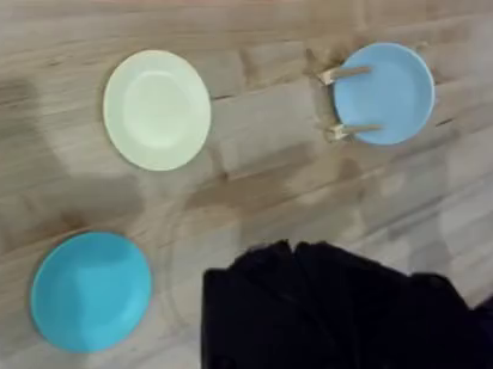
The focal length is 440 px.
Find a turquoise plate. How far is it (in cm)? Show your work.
Location: (91, 288)
Endpoints: (31, 291), (151, 291)
Apparent size = 151 − 31 = 120 px
True size ≈ 11.4 cm
Distance = focal length × true size / apparent size = 440 × 11.4 / 120 = 41.8 cm
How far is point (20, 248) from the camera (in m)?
0.382
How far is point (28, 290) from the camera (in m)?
0.389
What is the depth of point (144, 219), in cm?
43.7
